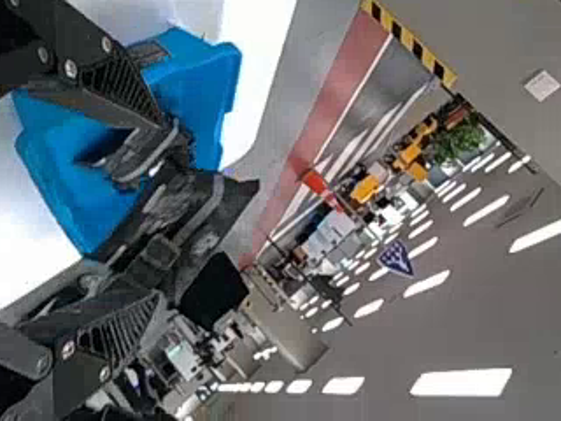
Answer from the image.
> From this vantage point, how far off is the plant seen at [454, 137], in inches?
373.7 inches from the camera.
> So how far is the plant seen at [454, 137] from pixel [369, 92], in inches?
It comes to 246.0 inches.
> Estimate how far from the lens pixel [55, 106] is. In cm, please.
It's about 32.2 centimeters away.
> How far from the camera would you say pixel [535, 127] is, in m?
I'd estimate 2.090 meters.
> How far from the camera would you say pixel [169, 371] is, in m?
Maybe 7.498 meters.
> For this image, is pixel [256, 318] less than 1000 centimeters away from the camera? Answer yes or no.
Yes.
